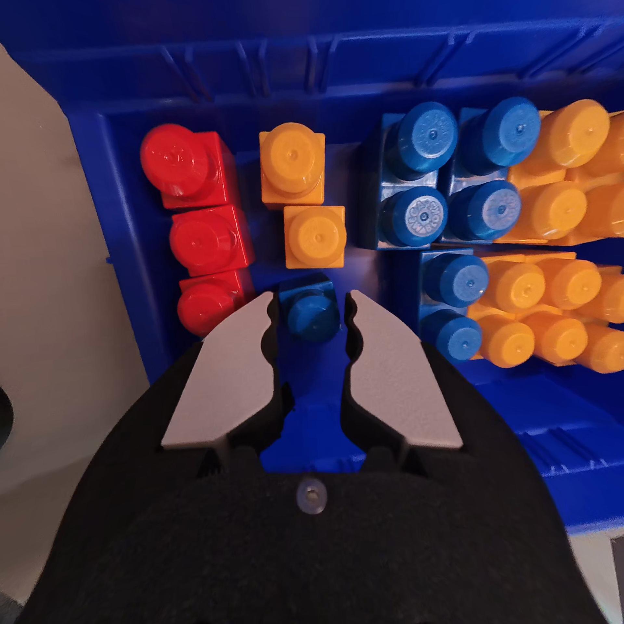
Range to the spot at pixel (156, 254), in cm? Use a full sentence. Along the camera's viewing axis, the spot at pixel (156, 254) is 13.2 cm out.
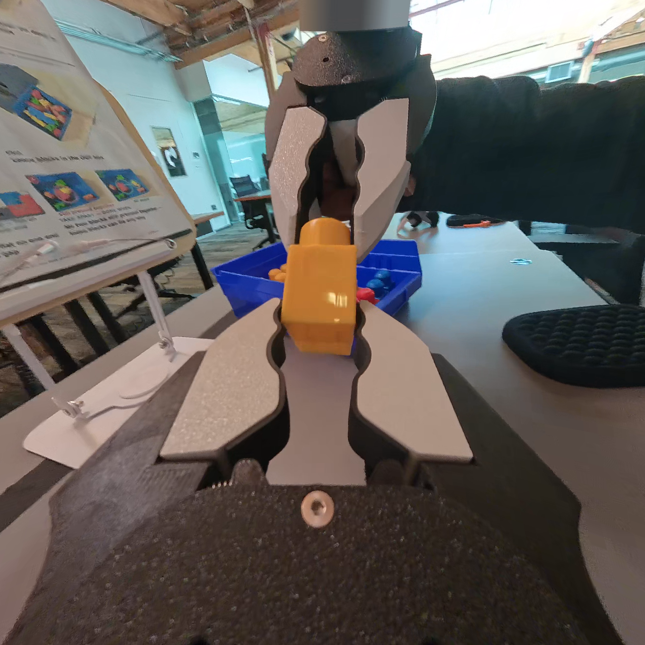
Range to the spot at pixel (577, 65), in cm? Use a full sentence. Along the camera's viewing axis, the spot at pixel (577, 65) is 461.0 cm out.
